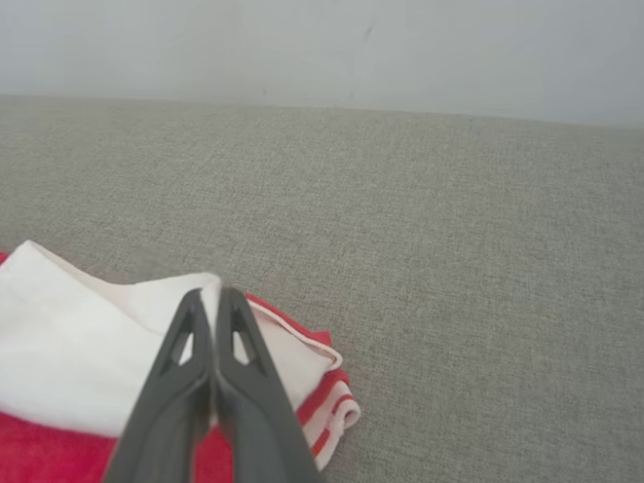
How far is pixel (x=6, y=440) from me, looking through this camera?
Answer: ~15.1cm.
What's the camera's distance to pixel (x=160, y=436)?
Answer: ~6.3cm.
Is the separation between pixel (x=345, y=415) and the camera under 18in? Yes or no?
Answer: Yes.
